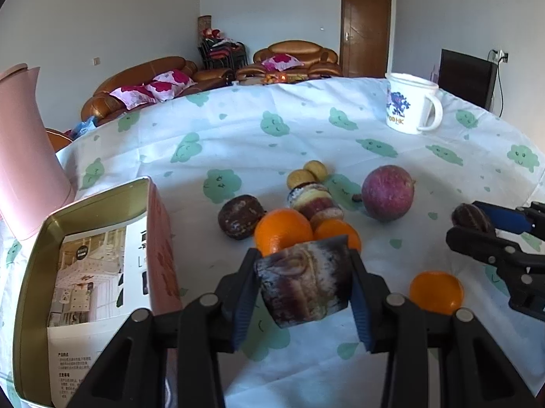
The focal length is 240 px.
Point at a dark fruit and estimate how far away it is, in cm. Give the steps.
Location: (241, 217)
Endpoints: (227, 236), (253, 196)
Span in pixels = sqrt((253 - 227)**2 + (236 - 196)**2) = 48 px
True span ~ 4.0 cm
Depth = focal length * true span / span in pixels = 240 * 4.0 / 48 = 20.0 cm
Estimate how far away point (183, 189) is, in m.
0.249
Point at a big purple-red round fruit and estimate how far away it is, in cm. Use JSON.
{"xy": [387, 193], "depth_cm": 18.5}
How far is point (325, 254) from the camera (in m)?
0.099
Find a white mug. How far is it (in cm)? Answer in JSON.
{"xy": [411, 108], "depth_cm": 35.3}
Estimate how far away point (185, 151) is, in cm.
32.0
